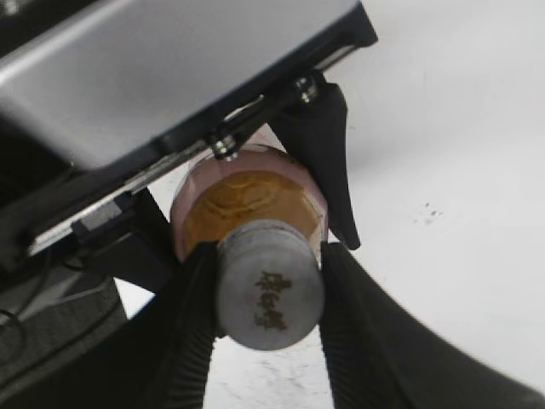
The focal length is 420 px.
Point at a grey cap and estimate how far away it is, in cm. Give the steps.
Pixel: (271, 296)
Endpoints: (270, 219), (270, 349)
Size in pixels = 349 - 219 = 130 px
Actual size ≈ 3.4 cm
Depth = focal length * actual size / size in pixels = 420 * 3.4 / 130 = 11.0 cm
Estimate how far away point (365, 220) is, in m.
0.340
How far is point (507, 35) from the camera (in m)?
0.324
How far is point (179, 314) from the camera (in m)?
0.082
